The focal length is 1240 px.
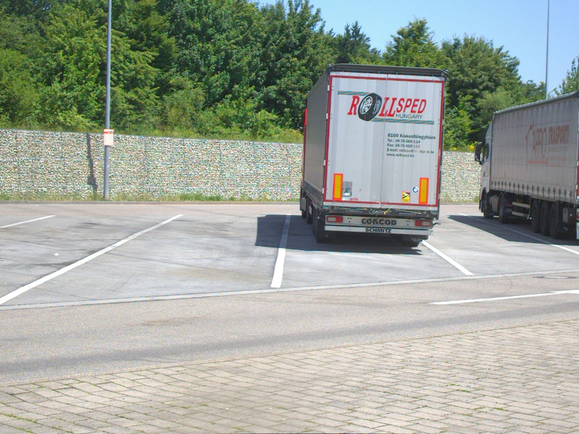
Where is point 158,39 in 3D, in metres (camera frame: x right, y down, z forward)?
(-5.90, -7.93, 55.77)

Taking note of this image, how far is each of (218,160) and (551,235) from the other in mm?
20449

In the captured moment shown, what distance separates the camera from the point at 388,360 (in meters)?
9.96

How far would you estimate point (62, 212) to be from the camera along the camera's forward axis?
37.8m

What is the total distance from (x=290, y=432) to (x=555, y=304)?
992cm

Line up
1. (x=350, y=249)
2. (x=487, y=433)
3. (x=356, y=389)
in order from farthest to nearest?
(x=350, y=249) → (x=356, y=389) → (x=487, y=433)

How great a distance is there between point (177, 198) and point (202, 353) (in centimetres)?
3866

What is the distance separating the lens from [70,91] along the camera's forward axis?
50.1m

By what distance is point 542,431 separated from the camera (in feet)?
24.2

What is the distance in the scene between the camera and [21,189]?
45.8 metres

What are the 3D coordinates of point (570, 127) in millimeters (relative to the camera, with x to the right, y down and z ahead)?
(7760, -2451, 34106)

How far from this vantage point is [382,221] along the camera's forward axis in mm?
26910

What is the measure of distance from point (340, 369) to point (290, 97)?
50.1 metres

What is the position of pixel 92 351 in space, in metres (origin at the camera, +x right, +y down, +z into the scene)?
(-1.76, 1.19, 11.06)

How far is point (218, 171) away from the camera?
5262 centimetres

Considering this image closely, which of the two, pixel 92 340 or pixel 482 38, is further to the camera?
pixel 482 38

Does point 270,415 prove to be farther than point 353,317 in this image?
No

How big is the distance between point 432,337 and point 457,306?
12.6 feet

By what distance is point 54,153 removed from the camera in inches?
1854

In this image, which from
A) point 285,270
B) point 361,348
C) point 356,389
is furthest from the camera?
point 285,270

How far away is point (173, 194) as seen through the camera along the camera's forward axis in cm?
5068

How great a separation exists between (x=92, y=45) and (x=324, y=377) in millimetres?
44161

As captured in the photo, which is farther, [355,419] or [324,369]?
[324,369]
